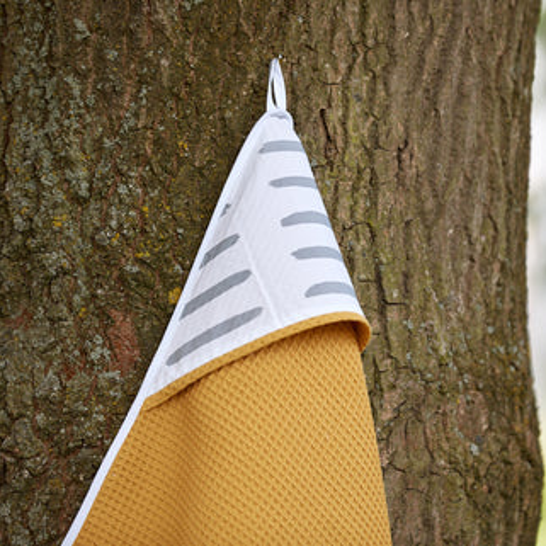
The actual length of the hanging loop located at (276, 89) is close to 4 centimetres.
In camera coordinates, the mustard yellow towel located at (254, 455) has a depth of 74 centimetres.
